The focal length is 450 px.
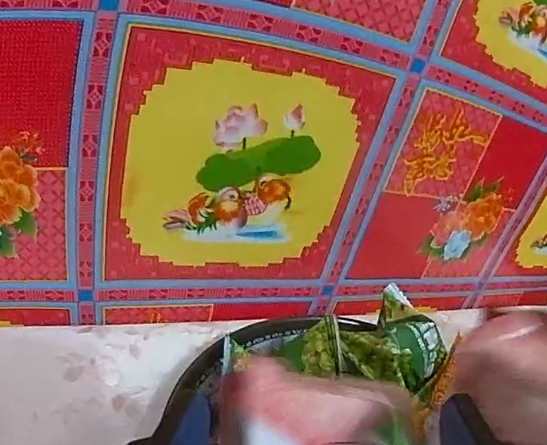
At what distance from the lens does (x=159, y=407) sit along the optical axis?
0.588 feet

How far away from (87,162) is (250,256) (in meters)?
0.10

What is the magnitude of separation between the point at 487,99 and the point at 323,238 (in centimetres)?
12.7

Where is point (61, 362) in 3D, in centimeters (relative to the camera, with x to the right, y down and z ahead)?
(-10.1, 6.2, 18.4)

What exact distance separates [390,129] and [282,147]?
5.9 cm

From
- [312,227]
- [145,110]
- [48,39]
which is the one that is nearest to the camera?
[48,39]

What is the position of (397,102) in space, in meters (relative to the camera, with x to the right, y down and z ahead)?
(0.061, -0.063, 0.215)

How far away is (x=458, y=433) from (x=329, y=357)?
0.283 ft

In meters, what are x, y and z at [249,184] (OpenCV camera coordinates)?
(-0.012, -0.019, 0.218)

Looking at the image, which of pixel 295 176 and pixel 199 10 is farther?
pixel 295 176

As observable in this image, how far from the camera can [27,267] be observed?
19.9cm

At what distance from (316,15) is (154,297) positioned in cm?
16.4

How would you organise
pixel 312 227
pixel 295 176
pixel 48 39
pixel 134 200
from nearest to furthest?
1. pixel 48 39
2. pixel 134 200
3. pixel 295 176
4. pixel 312 227

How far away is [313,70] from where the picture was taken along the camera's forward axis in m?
0.19

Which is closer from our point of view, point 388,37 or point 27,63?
point 27,63

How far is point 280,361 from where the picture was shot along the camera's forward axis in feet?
0.57

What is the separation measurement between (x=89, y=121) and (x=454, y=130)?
191 mm

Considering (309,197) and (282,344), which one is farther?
(309,197)

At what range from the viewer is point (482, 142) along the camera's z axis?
24.9 cm

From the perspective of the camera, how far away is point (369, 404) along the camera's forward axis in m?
0.13

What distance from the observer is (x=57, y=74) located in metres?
0.16

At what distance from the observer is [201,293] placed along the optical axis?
24.5cm

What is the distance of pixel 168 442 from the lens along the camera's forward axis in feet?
0.29
